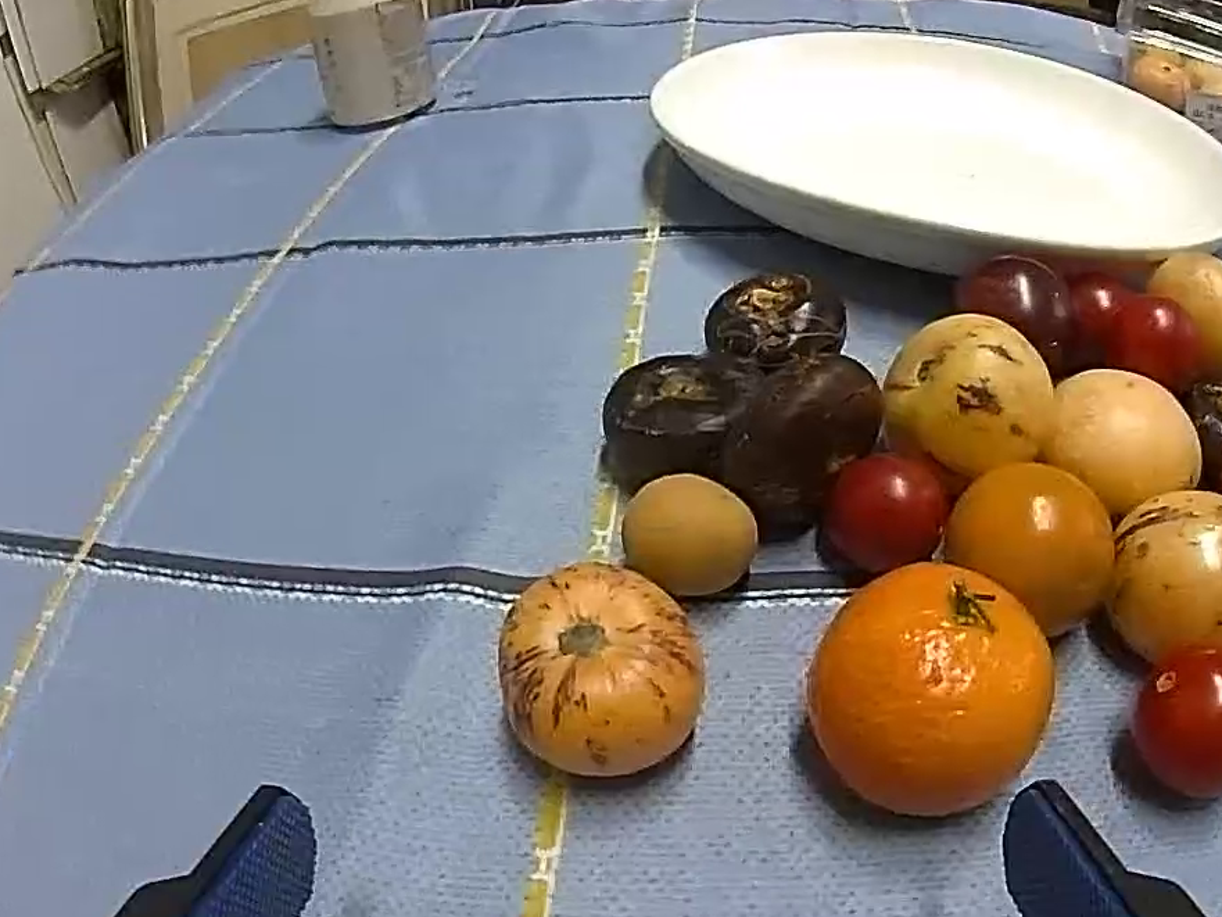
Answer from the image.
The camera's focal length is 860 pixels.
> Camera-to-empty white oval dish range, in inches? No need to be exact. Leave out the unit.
14
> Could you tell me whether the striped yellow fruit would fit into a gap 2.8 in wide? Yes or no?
Yes
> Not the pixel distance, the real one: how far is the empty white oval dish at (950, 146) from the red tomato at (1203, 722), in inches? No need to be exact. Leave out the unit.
12
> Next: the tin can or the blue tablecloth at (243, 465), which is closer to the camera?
blue tablecloth
